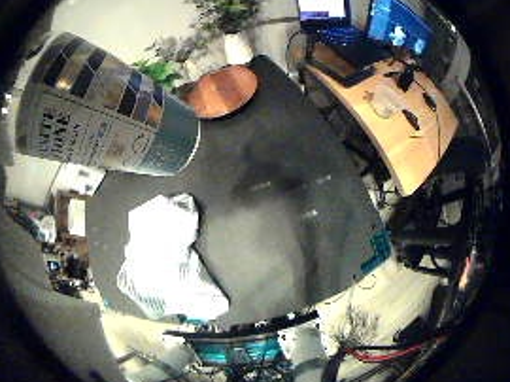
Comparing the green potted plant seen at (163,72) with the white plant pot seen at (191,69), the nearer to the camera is the green potted plant.
